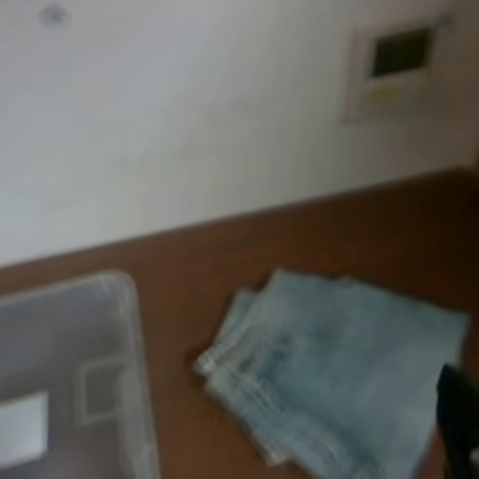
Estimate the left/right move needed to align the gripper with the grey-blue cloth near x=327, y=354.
140mm to the right
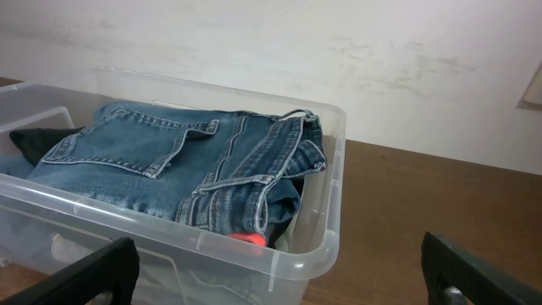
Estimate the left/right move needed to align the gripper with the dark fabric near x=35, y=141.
266mm to the left
